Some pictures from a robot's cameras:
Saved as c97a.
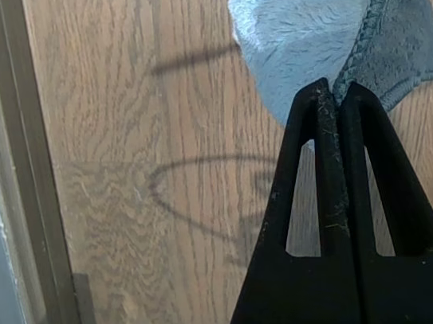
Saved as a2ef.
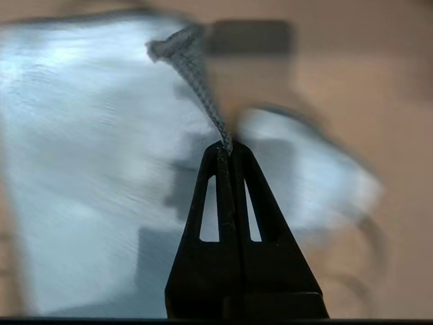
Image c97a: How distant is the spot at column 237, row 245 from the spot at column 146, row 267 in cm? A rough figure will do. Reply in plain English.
Around 12cm, point to point.
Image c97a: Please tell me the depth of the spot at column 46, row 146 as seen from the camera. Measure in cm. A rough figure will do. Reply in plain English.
Roughly 58cm.
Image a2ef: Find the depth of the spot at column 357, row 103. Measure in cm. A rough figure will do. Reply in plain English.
I'd say 15cm.
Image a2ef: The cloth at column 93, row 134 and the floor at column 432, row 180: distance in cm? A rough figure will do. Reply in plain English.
Somewhere around 19cm.
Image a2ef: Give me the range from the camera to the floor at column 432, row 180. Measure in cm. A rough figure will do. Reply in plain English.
It's 17cm away.
